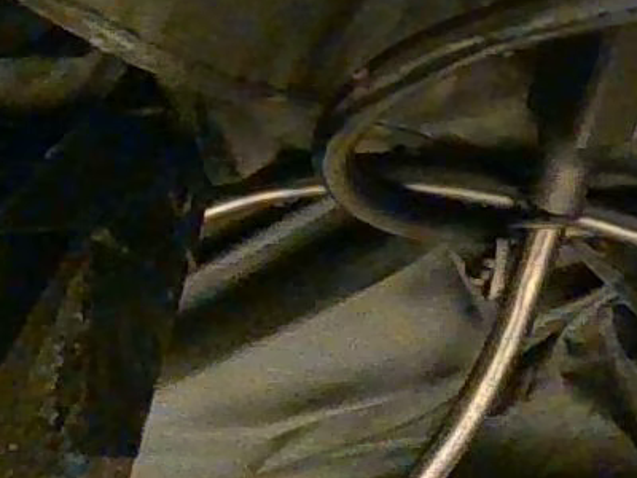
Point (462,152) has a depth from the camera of 0.117 m.
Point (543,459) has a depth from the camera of 0.163 m.
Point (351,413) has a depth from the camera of 0.149 m.
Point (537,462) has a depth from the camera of 0.163 m.
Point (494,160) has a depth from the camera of 0.118 m.
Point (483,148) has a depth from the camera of 0.117 m.
